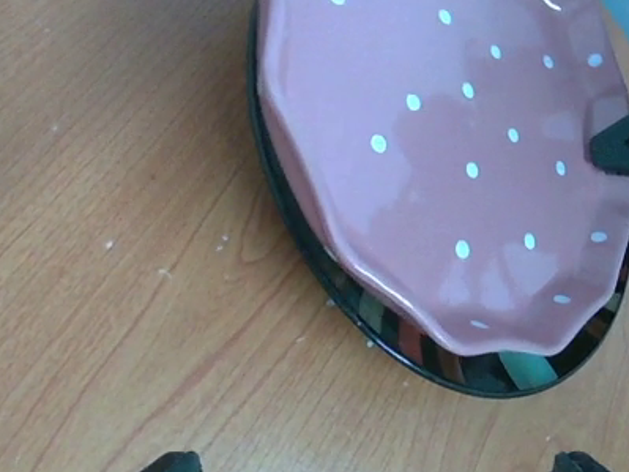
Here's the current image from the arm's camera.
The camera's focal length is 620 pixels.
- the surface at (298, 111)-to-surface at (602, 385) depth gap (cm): 11.8
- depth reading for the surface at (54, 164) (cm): 19.6
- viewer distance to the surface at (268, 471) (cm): 20.6
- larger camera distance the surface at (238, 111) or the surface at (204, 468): surface at (238, 111)
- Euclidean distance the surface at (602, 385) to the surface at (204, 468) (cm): 22.0
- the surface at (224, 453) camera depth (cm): 20.0
